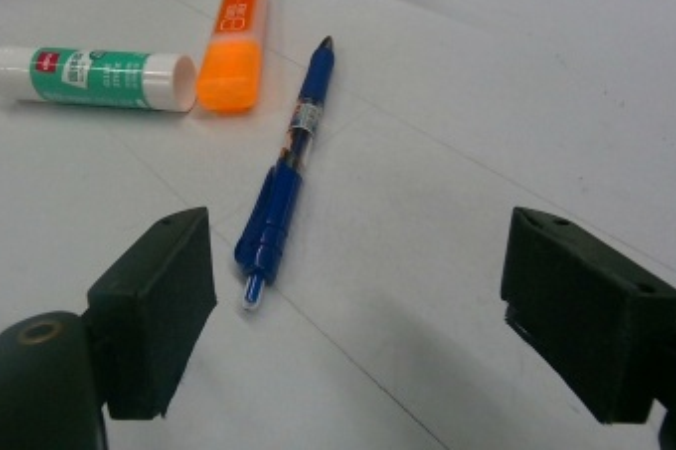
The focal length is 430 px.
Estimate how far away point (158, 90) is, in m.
0.189
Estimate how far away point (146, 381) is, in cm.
6.7
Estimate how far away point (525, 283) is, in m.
0.088
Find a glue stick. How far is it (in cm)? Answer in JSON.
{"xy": [64, 76], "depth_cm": 19.4}
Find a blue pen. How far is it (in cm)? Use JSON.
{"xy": [259, 245], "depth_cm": 14.5}
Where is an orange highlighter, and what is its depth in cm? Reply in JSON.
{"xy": [231, 70], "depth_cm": 19.1}
